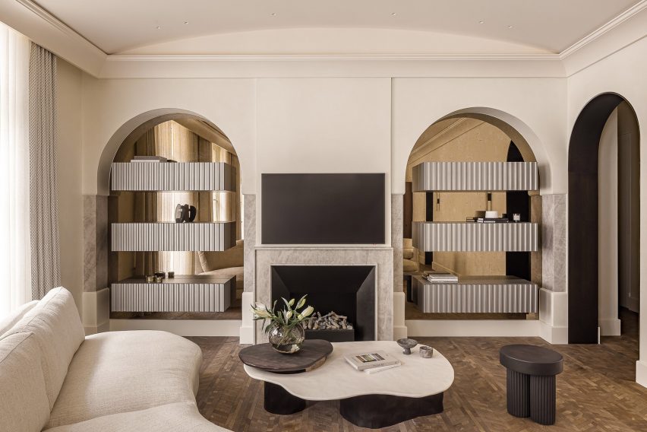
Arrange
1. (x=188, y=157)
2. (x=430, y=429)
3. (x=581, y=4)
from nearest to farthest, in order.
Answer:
(x=430, y=429) < (x=581, y=4) < (x=188, y=157)

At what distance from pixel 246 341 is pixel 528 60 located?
400cm

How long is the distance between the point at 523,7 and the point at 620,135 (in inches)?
143

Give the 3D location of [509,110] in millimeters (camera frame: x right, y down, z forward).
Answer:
(1910, -1082, 4516)

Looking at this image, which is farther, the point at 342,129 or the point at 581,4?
the point at 342,129

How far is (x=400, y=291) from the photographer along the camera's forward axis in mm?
4516

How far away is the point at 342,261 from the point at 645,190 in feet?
8.43

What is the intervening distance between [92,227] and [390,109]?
3296 millimetres

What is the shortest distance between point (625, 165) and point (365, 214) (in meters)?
4.12

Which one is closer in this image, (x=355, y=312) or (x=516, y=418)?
(x=516, y=418)

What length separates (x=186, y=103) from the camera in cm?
450

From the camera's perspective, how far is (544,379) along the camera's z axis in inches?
109

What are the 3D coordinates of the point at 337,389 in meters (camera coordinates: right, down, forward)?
(0.08, 1.01, 2.55)

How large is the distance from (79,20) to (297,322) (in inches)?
123

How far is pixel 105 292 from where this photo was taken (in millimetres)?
4641

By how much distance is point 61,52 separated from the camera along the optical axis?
3900mm

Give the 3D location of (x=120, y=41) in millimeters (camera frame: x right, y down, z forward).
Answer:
(-1947, -1671, 4207)

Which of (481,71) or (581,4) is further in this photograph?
(481,71)

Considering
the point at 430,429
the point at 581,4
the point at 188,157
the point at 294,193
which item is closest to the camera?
the point at 430,429

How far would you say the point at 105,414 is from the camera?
2072 millimetres

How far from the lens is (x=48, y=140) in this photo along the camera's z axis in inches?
150

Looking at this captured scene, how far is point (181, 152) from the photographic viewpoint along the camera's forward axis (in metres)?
6.82

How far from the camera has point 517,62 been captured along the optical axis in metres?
4.43
